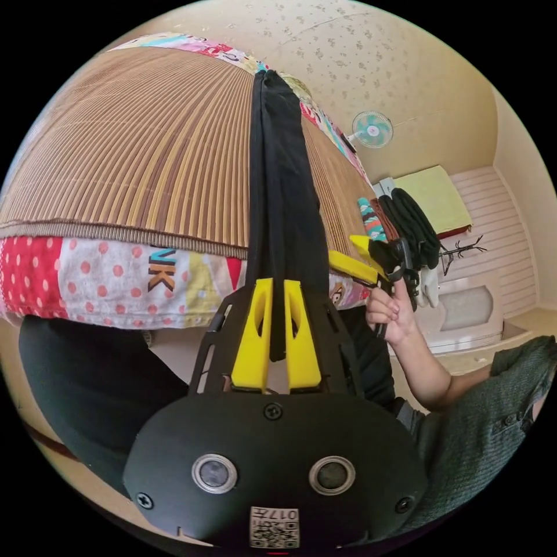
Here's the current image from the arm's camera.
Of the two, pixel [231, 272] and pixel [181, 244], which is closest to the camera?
pixel [181, 244]
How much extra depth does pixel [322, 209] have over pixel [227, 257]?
19.7 cm
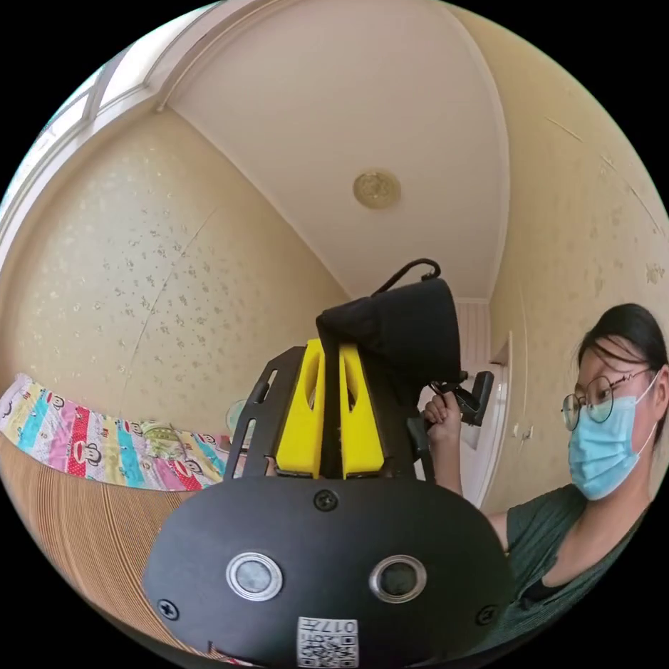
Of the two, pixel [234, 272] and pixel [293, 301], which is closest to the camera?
pixel [234, 272]
